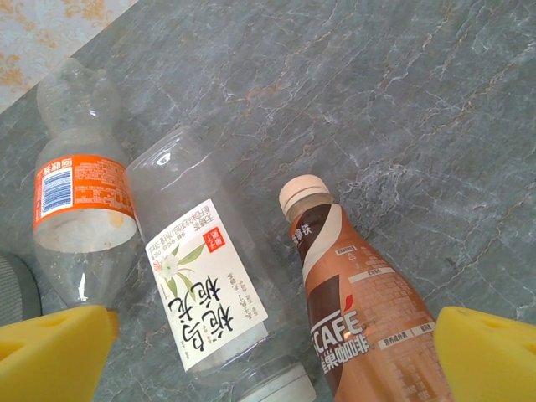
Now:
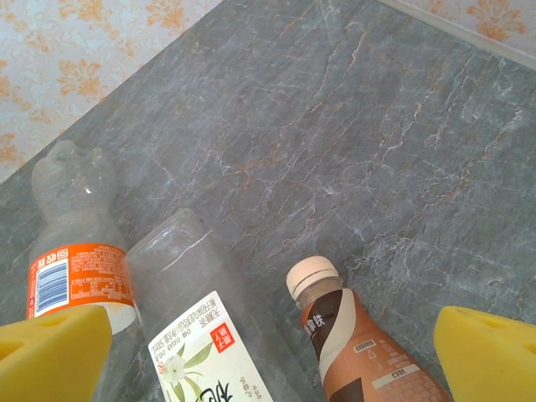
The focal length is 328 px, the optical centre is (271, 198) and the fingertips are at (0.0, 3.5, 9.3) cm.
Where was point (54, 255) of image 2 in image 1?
[59, 163]
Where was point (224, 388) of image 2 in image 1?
[213, 282]
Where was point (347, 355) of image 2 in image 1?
[328, 257]
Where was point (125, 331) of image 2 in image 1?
[125, 243]
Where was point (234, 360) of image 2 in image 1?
[223, 259]
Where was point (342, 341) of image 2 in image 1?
[326, 246]
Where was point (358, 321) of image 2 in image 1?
[343, 230]
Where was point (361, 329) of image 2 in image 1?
[344, 237]
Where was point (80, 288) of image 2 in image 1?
[83, 194]
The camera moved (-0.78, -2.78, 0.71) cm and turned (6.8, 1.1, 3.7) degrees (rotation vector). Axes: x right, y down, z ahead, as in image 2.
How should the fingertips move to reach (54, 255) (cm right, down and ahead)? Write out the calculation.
In image 1: (59, 163)
Lens distortion: small
Without the rotation = (59, 163) rotated by (-6.8, -1.1, -3.7) degrees = (50, 216)
Parallax in y = 216 - 255 = -39 px
Pixels from centre = 216 - 198 = 18 px
Depth = (focal length × move down - pixels from centre × move ahead) / parallax = (328 × (-2.78) - 18 × 0.71) / (-39) = (-911.84 - 12.78) / (-39) = -924.62 / (-39) = 23.7 cm
Right of the camera = (x - centre x) × depth / focal length = (54 - 271) × 23.7 / 328 = -15.7 cm
Down from the camera = (y - centre y) × depth / focal length = (255 - 198) × 23.7 / 328 = 4.1 cm
Offset = (right, down, depth) - fingertips = (-15.7, 4.1, 23.7) - (0.0, 3.5, 9.3) = (-15.7, 0.6, 14.4) cm
Between the fingers? no
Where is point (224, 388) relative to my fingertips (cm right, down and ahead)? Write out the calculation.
In image 1: (213, 282)
Lens distortion: small
Without the rotation = (213, 282) rotated by (-6.8, -1.1, -3.7) degrees = (211, 329)
Parallax in y = 329 - 388 = -59 px
Pixels from centre = 329 - 198 = 131 px
Depth = (focal length × move down - pixels from centre × move ahead) / parallax = (328 × (-2.78) - 131 × 0.71) / (-59) = (-911.84 - 93.01) / (-59) = -1004.85 / (-59) = 17.0 cm
Right of the camera = (x - centre x) × depth / focal length = (224 - 271) × 17.0 / 328 = -2.4 cm
Down from the camera = (y - centre y) × depth / focal length = (388 - 198) × 17.0 / 328 = 9.8 cm
Offset = (right, down, depth) - fingertips = (-2.4, 9.8, 17.0) - (0.0, 3.5, 9.3) = (-2.4, 6.3, 7.7) cm
Between the fingers? no
